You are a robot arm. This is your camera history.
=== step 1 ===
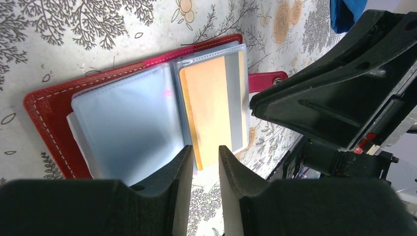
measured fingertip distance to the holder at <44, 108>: 9.4 cm.
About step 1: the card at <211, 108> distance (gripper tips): 3.0 cm.
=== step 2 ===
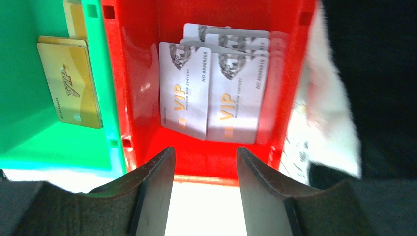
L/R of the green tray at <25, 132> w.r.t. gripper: Left.
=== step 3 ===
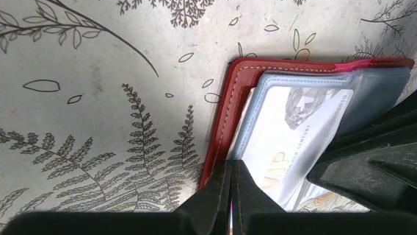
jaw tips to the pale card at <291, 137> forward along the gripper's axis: 1.3 cm.
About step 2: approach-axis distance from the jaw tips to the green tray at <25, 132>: 3.5 cm.
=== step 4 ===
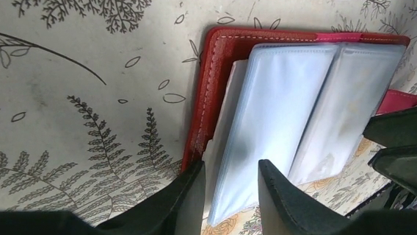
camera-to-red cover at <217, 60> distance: 12.2 cm.
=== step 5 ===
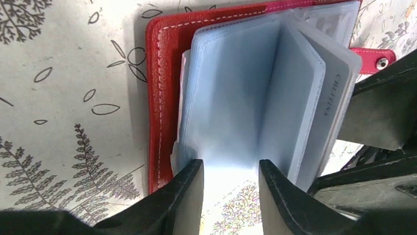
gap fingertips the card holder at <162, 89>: 5.1 cm.
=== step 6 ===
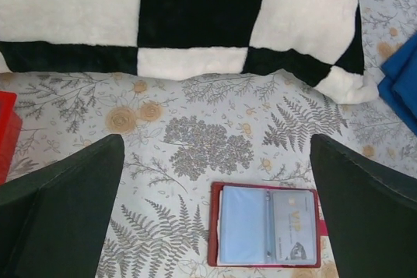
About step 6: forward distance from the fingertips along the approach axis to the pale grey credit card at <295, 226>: 7.3 cm.
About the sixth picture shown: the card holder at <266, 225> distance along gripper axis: 7.1 cm.
